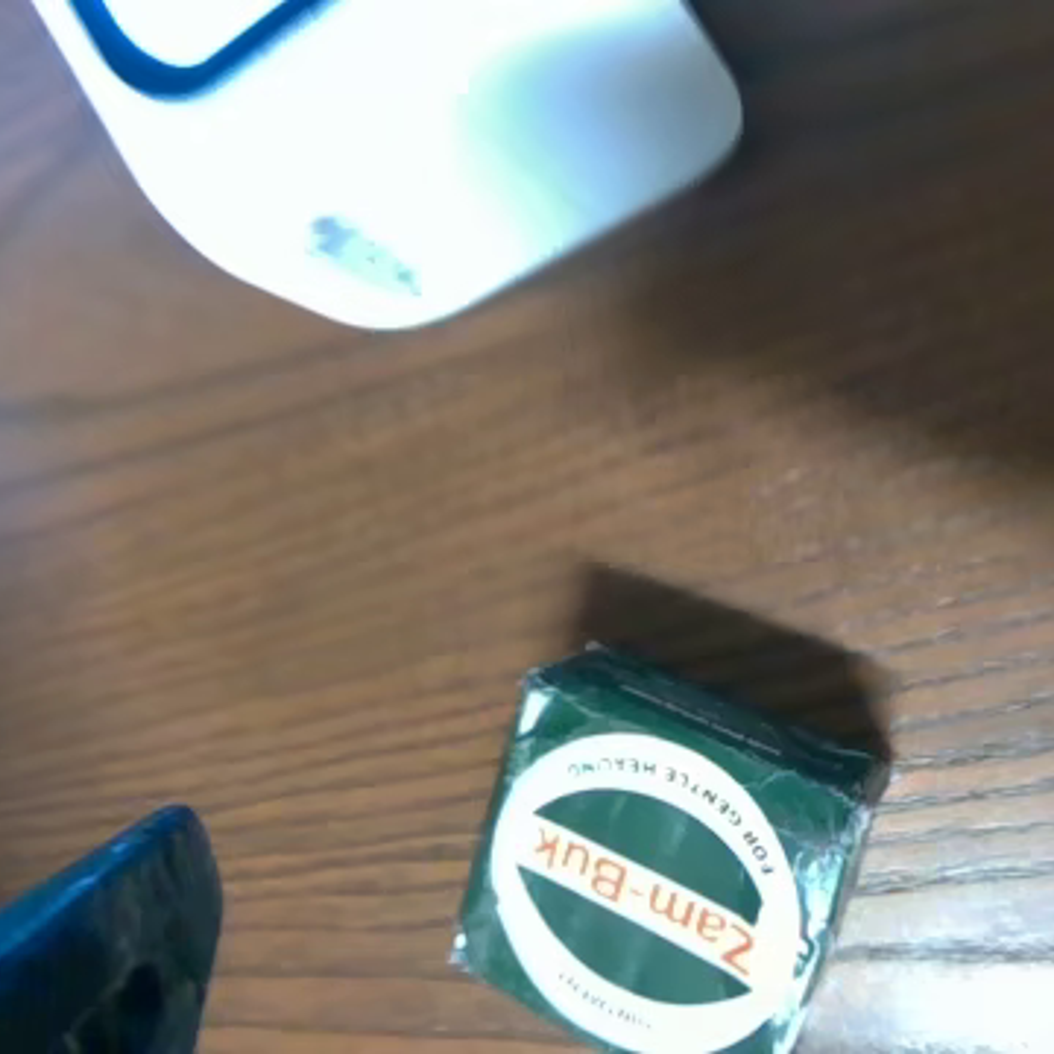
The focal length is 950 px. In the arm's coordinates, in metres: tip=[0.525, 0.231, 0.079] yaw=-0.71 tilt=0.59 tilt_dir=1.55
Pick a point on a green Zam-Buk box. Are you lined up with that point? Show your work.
Green Zam-Buk box: pixel (677, 818)
Where the gripper would land: (811, 740)
Error right in the image ≈ -0.020 m
Error up in the image ≈ -0.013 m
Image right, in the arm's axes = (cos(yaw), sin(yaw)) = (cos(-0.71), sin(-0.71)) = (0.758, -0.652)
Image up, in the arm's axes = (-sin(yaw), cos(yaw)) = (0.652, 0.758)
Move = error right × image right + error up × image up = -0.020 × (0.758, -0.652) + (-0.013) × (0.652, 0.758) = (-0.024, 0.003) m
New position = tip + move = (0.525, 0.231) + (-0.024, 0.003) = (0.501, 0.234) m
Length of the move = √((-0.024)² + 0.003²) = 0.024 m
Lined up (within 0.02 m)? 0.024 ≥ 0.02, so no
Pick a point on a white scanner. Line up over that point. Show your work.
White scanner: pixel (385, 147)
Where the gripper would land: (811, 740)
Error right in the image ≈ -0.054 m
Error up in the image ≈ 0.092 m
Image right, in the arm's axes = (cos(yaw), sin(yaw)) = (cos(-0.71), sin(-0.71)) = (0.758, -0.652)
Image up, in the arm's axes = (-sin(yaw), cos(yaw)) = (0.652, 0.758)
Move = error right × image right + error up × image up = -0.054 × (0.758, -0.652) + 0.092 × (0.652, 0.758) = (0.019, 0.105) m
New position = tip + move = (0.525, 0.231) + (0.019, 0.105) = (0.544, 0.336) m
Length of the move = √(0.019² + 0.105²) = 0.107 m
Lined up already (within 0.02 m)? 0.107 ≥ 0.02, so no
